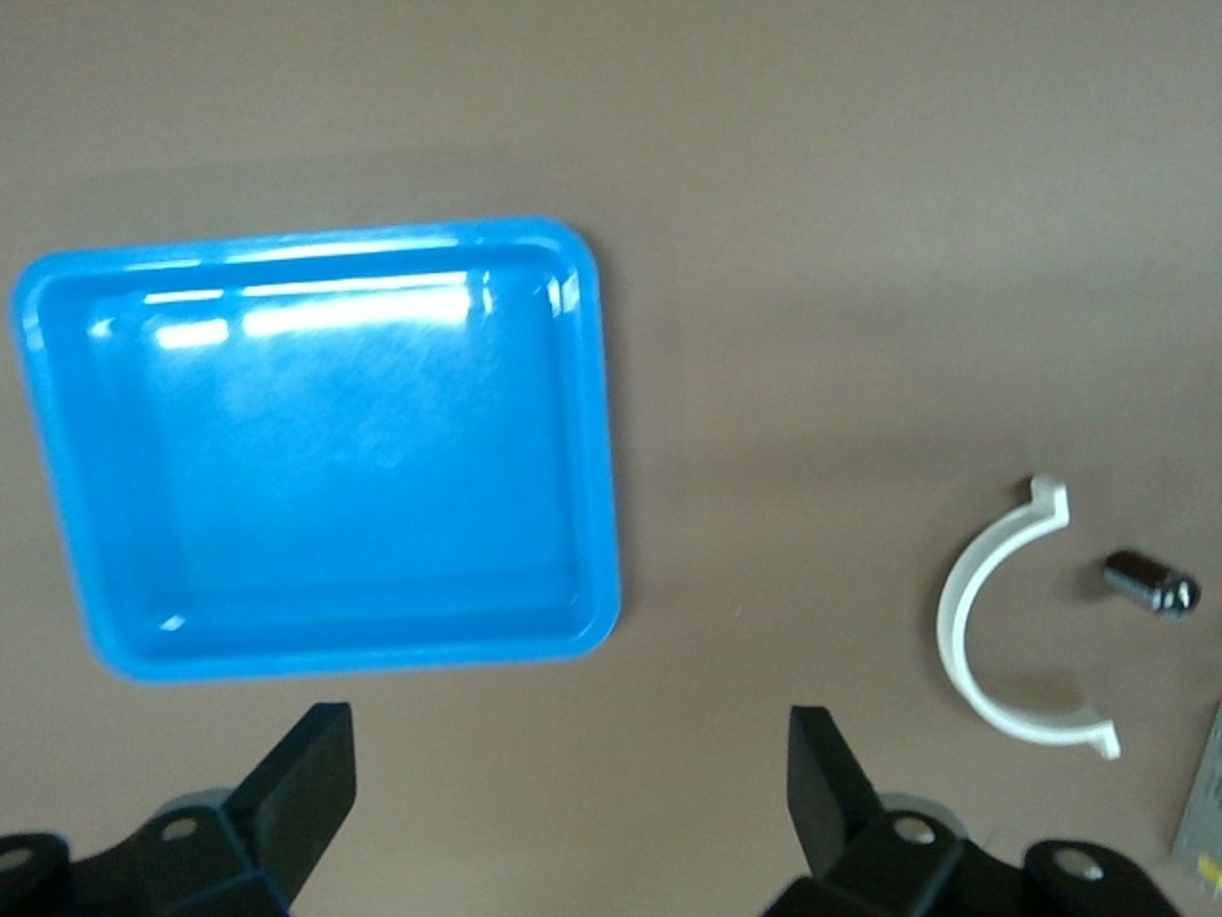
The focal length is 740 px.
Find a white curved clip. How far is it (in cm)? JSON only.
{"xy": [1079, 726], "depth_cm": 49.4}
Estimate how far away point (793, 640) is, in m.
0.495
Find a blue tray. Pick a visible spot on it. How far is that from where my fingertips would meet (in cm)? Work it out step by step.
Where the fingertips would meet: at (570, 746), depth ~ 16.4 cm
Blue tray: at (329, 457), depth ~ 46.3 cm
Forward = object depth - fingertip depth = 46.3 - 16.4 = 29.9 cm
Right of the fingertips ~ -17.0 cm
Down from the fingertips ~ -6.8 cm
Straight-line distance = sqrt(forward**2 + right**2 + down**2) = sqrt(29.9**2 + (-17.0)**2 + (-6.8)**2) = 35.1 cm
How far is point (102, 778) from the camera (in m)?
0.510
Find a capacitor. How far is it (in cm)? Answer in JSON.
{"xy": [1159, 587], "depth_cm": 44.6}
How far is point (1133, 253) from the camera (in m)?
0.442
